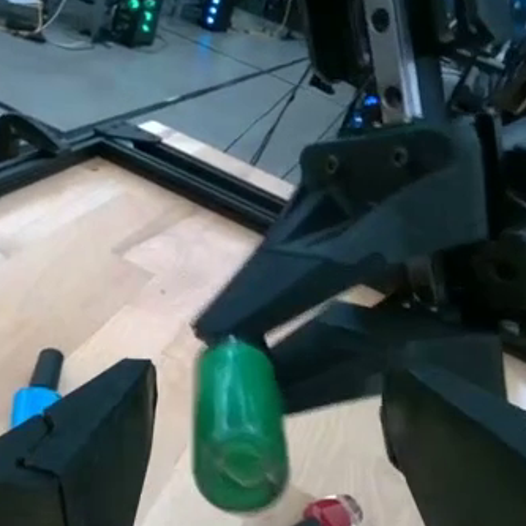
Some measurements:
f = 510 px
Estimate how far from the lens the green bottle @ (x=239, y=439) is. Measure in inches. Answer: about 4 in
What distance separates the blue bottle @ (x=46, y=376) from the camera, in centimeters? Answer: about 29 cm
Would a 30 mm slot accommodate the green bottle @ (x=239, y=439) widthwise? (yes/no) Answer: yes
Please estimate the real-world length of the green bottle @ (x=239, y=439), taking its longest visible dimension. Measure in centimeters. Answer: about 3 cm
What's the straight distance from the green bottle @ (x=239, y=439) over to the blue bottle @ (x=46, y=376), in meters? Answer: about 0.22 m
